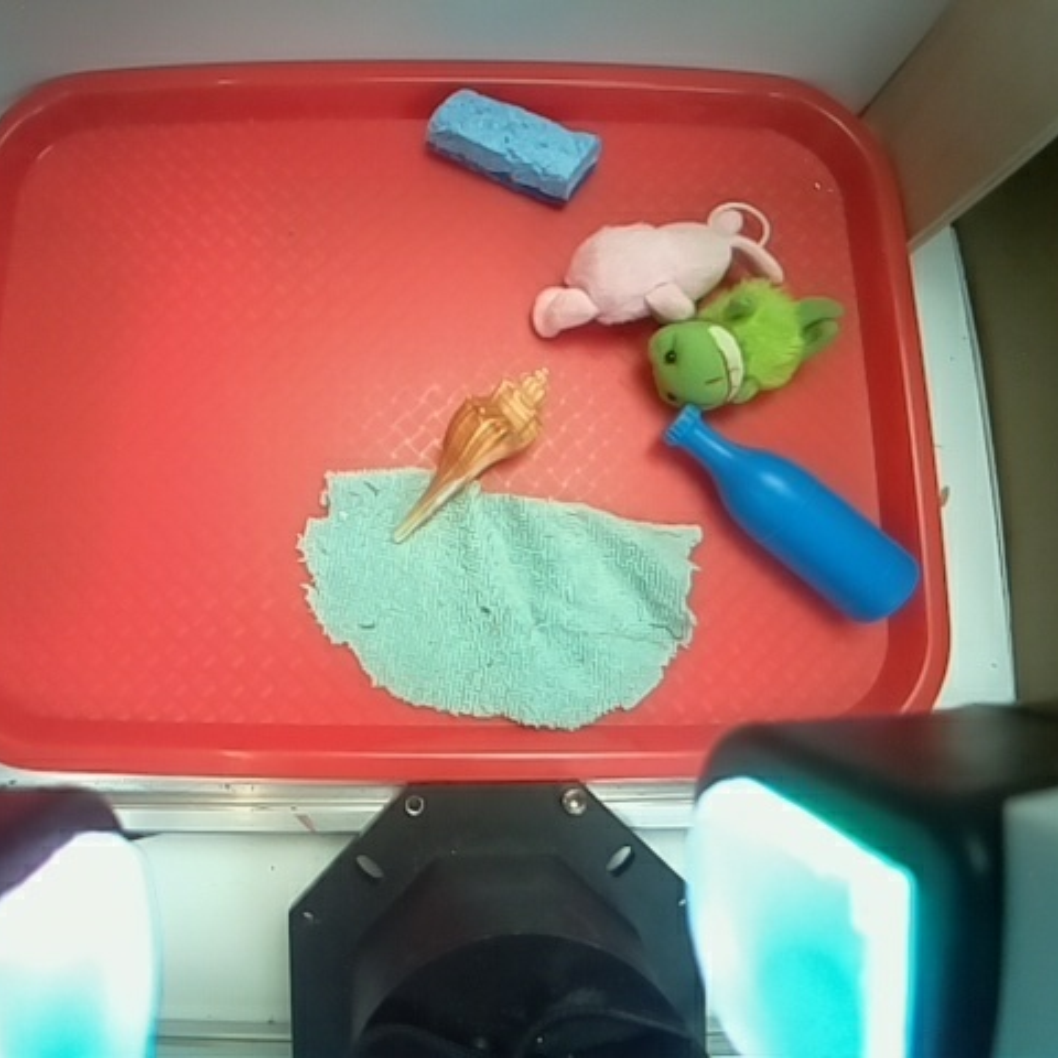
Give the depth of the pink plush relative to the camera. (in inches) about 10.9 inches
So how far away from us is the blue bottle in this picture (inches)? about 10.8 inches
How far away from the viewer does the pale teal cloth sit (inches)? about 11.5 inches
I'm curious how wide the pale teal cloth is. (in inches) about 3.5 inches
Longest visible extent of the pale teal cloth (inches)? about 6.2 inches
How wide must the gripper open to fit around the blue sponge (inches)? about 1.3 inches
How far into the scene is the seashell, counting from the camera (inches)? about 10.8 inches
